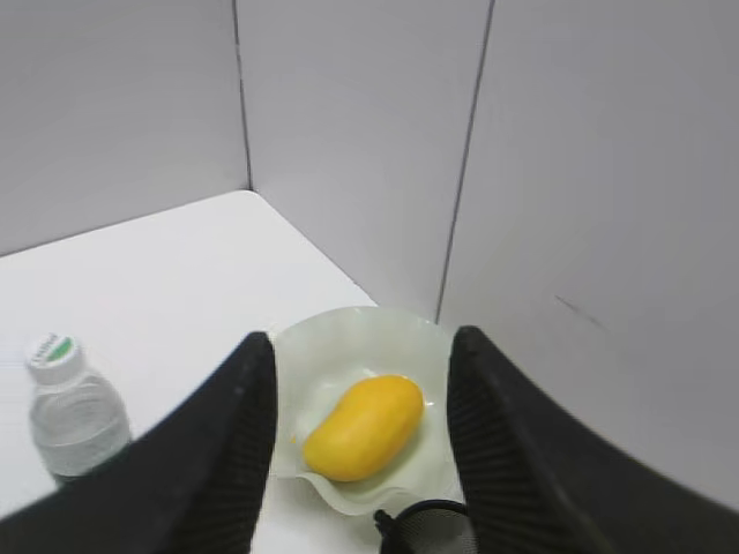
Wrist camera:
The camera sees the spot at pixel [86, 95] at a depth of 0.661 m.
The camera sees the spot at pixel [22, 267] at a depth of 0.685 m.
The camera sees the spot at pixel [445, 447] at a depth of 0.507 m.
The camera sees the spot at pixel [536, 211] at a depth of 0.430 m.
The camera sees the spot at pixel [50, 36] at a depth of 0.610 m.
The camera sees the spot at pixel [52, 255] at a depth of 0.705 m.
